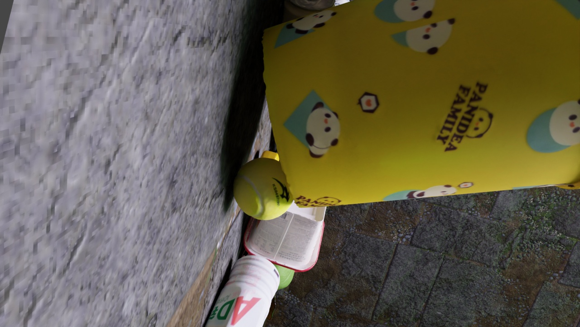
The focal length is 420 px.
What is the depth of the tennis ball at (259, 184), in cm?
43.7
